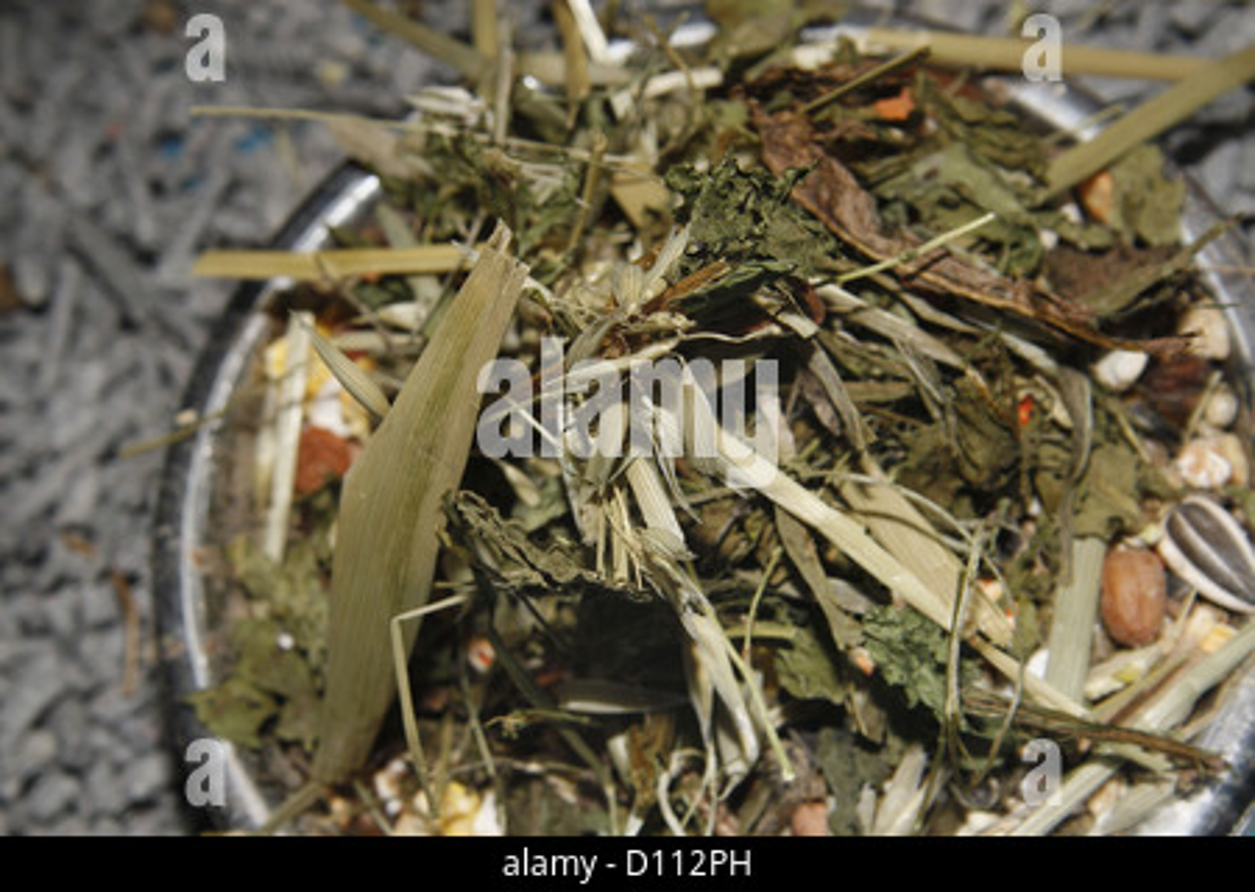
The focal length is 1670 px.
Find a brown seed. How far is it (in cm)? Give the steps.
Position in the image: (1133, 595)
Edge pixels: (1133, 550), (1133, 645)
Apparent size = 645 − 550 = 95 px
Actual size ≈ 1.2 cm
Depth = focal length × actual size / apparent size = 1670 × 1.2 / 95 = 21.1 cm
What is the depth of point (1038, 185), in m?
0.213
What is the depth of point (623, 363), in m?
0.182
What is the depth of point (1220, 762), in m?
0.196
